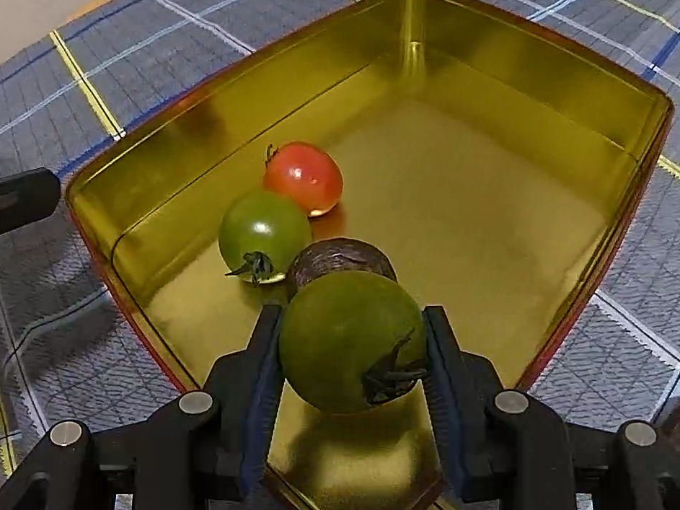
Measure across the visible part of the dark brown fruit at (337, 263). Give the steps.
True size ≈ 3.6 cm
Edges: (287, 273), (385, 255)
Apparent size = √((385 − 287)² + (273 − 255)²) = 100 px
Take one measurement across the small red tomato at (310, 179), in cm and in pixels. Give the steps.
True size ≈ 3.7 cm
Edges: (268, 153), (339, 198)
Apparent size = √((339 − 268)² + (198 − 153)²) = 84 px
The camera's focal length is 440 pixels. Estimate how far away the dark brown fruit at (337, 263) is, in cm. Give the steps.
Depth = focal length × true size ÷ apparent size = 440 × 3.6 ÷ 100 = 15.8 cm
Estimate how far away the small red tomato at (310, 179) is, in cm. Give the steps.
Depth = focal length × true size ÷ apparent size = 440 × 3.7 ÷ 84 = 19.4 cm
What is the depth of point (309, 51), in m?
0.230
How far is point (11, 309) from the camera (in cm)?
17.2
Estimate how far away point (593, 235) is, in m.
0.188
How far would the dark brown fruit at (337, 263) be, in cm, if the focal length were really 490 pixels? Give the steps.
Depth = focal length × true size ÷ apparent size = 490 × 3.6 ÷ 100 = 17.6 cm
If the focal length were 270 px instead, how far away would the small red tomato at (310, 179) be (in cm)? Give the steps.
Depth = focal length × true size ÷ apparent size = 270 × 3.7 ÷ 84 = 11.9 cm
